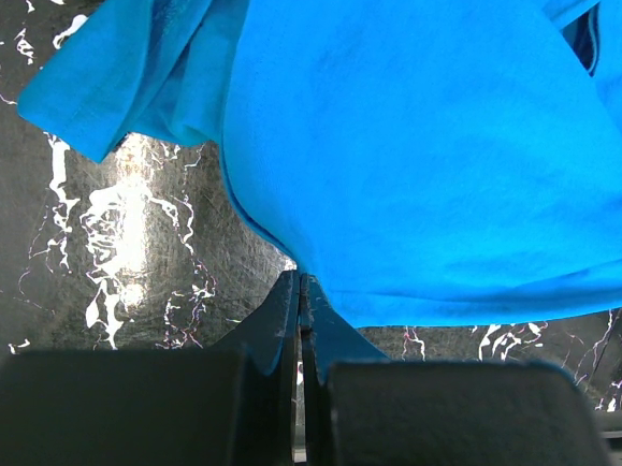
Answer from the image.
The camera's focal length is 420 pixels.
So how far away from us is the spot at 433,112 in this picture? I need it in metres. ~0.205 metres
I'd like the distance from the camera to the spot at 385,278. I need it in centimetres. ~23.8 centimetres
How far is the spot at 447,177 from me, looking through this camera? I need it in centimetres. ~21.7 centimetres
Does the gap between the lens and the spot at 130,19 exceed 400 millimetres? Nope
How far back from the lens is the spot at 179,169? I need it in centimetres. ~21.2 centimetres
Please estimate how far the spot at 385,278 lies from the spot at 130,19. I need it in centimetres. ~17.5 centimetres
